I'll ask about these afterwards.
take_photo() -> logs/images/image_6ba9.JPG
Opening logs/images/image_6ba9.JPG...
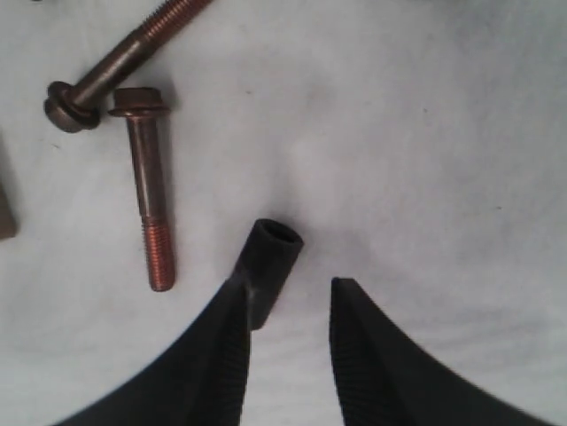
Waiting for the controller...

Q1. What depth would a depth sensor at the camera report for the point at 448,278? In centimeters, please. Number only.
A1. 13.6

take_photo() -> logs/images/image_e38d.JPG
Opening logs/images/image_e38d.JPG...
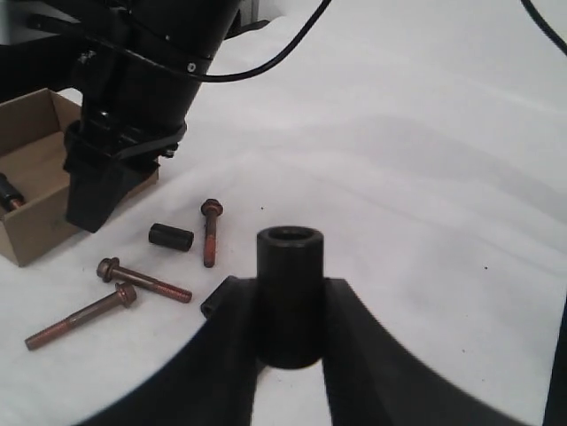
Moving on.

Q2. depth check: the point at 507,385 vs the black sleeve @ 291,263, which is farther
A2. point at 507,385

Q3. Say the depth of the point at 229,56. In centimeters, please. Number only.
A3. 72.5

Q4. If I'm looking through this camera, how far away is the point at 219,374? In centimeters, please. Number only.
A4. 7.3

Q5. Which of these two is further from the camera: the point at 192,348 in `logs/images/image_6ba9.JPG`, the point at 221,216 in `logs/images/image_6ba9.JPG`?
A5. point at 221,216 in `logs/images/image_6ba9.JPG`

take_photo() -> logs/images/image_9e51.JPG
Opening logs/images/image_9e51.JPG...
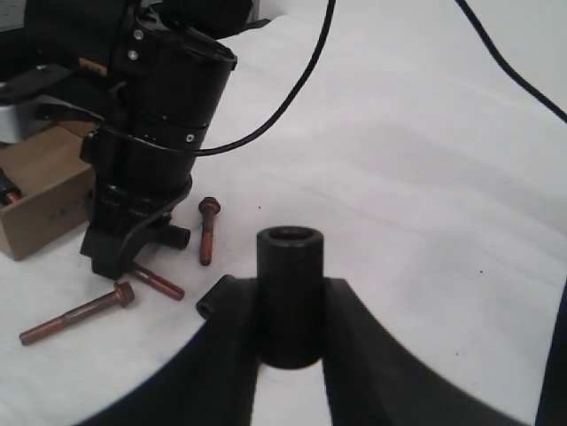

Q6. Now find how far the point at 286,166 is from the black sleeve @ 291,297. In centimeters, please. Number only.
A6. 39.0

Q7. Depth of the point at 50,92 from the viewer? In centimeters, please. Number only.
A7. 22.1

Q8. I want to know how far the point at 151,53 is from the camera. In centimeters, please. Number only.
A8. 22.3

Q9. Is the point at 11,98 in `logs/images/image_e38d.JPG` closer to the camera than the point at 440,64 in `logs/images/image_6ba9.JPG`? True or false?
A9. false

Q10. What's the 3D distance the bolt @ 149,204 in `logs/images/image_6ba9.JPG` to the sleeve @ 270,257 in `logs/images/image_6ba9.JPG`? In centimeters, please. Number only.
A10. 4.9

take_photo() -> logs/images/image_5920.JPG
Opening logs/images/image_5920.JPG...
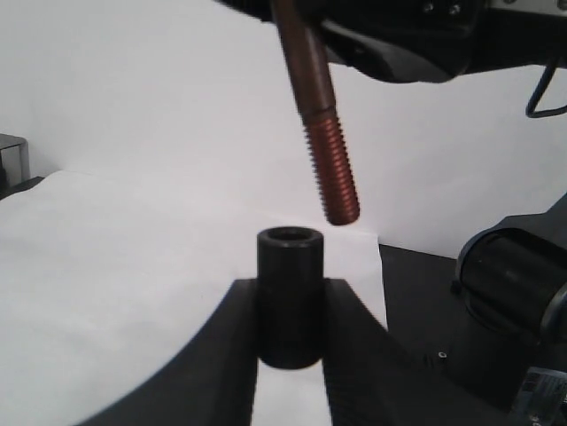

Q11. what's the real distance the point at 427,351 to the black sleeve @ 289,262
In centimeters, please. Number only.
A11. 43.7

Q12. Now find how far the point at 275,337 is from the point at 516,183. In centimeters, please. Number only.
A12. 66.0

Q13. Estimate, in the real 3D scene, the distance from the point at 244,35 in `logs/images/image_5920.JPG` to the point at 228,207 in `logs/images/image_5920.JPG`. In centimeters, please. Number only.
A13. 28.5

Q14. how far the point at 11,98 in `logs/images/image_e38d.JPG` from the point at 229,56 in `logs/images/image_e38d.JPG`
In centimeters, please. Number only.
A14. 32.3

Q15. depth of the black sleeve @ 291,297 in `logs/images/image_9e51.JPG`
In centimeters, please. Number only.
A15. 10.6

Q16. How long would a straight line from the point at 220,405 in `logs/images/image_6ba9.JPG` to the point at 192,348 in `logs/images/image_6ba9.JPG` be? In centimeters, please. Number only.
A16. 1.1

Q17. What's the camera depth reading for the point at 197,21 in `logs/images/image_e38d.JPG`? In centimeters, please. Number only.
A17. 22.4

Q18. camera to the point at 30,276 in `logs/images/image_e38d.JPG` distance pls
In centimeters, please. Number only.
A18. 33.4

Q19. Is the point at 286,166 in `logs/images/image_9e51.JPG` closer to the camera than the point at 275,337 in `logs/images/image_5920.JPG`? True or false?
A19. false

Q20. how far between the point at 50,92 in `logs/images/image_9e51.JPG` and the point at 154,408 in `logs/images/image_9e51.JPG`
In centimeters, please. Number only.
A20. 20.4

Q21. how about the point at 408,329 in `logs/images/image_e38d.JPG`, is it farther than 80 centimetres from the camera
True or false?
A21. false

